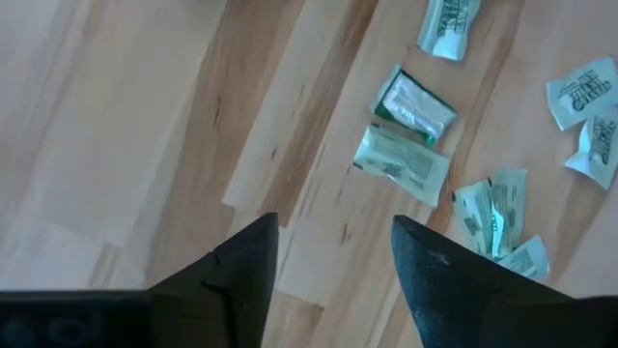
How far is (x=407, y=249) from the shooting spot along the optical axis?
0.320 ft

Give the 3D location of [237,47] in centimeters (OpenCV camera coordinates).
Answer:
(-4.7, -8.2, 19.8)

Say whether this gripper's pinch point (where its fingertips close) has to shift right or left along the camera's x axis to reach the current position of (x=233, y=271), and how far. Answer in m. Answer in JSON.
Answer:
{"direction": "left", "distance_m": 0.027}

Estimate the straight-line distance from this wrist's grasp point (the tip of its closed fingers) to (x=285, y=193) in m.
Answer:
0.098

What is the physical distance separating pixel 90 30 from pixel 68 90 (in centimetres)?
3.9

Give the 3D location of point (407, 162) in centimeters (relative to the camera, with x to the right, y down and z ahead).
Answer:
(6.4, -0.9, 21.0)

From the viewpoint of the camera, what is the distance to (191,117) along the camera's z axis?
0.195m

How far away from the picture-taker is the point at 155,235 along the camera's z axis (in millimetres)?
194

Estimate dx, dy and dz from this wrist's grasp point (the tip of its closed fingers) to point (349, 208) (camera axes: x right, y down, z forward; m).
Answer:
(0.015, 0.002, 0.099)

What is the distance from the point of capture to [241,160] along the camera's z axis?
19.9 cm

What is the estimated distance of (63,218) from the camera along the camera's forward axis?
187 mm

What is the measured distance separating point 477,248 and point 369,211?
0.270ft

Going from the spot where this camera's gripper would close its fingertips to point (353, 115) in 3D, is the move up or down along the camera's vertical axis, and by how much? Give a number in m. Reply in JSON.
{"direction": "up", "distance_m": 0.060}

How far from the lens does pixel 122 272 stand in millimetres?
192

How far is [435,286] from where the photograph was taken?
0.081 metres

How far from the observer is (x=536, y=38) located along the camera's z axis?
0.731 ft

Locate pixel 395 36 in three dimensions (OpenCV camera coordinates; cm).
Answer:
(5.7, -9.5, 21.0)

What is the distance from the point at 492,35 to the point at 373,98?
0.099 meters

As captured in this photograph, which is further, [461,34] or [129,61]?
[461,34]

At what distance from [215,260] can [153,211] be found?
14.5 cm

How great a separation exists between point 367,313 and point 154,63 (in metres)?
0.212

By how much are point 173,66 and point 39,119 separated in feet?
0.277

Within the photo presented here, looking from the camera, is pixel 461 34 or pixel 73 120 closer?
pixel 73 120

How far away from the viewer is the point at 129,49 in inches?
7.49
